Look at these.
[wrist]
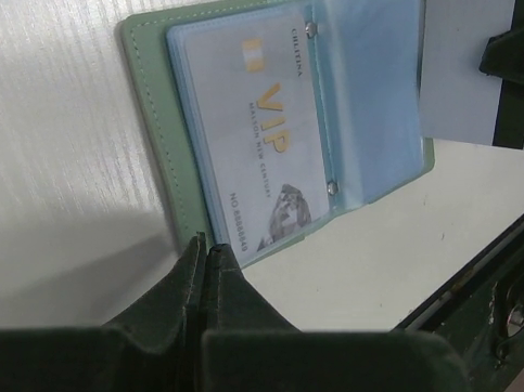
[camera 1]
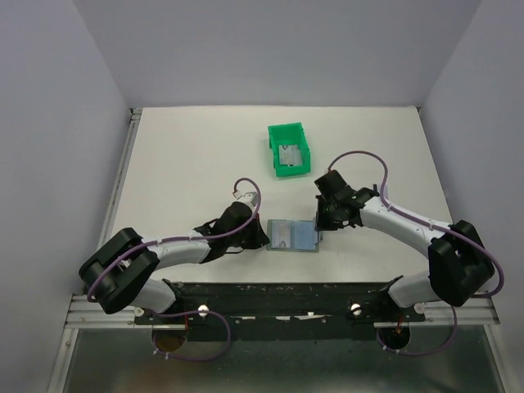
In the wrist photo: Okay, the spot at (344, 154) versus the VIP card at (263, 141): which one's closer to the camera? The VIP card at (263, 141), it seems.
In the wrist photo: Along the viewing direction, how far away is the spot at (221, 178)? The depth is 6.2 in.
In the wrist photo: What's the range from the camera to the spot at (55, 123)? The spot at (55, 123) sits about 4.9 in away.
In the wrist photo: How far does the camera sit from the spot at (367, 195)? The spot at (367, 195) sits about 8.2 in away.
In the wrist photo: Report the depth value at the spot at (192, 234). I'd estimate 6.2 in.
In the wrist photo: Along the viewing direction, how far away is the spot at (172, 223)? Estimated at 6.1 in.
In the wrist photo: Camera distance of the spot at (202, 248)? It's about 5.3 in away.
